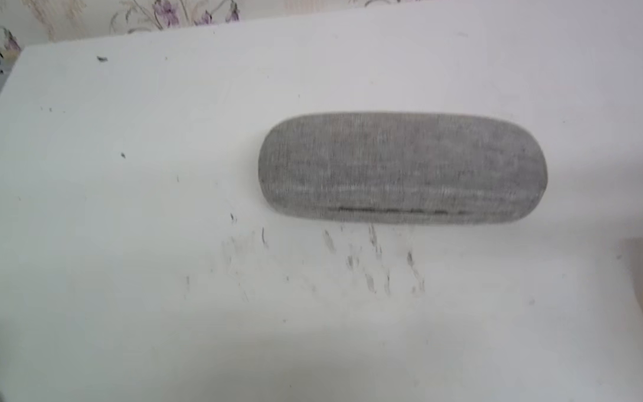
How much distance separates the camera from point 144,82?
336mm

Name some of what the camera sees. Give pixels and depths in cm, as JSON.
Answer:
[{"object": "grey fabric case", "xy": [402, 166], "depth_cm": 21.3}]

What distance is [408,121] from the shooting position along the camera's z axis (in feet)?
0.76

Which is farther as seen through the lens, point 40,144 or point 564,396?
point 40,144

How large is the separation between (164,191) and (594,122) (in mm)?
291

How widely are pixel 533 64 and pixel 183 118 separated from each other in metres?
0.27

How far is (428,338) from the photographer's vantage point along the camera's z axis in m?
0.19

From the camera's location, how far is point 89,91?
0.34m

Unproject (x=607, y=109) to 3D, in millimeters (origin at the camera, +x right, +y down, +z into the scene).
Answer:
(197, -58, 281)

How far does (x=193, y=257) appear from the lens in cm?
23.0

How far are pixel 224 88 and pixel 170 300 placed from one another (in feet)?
0.57

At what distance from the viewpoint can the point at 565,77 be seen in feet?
1.00

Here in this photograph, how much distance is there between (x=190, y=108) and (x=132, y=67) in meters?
0.08

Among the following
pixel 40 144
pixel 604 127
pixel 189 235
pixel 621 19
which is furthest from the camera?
pixel 621 19

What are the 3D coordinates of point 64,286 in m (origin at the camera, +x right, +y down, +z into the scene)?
(-0.147, 0.046, 0.224)

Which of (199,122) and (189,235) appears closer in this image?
(189,235)

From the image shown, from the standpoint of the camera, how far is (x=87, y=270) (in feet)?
0.75

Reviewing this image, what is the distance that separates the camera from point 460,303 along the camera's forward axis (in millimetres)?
201
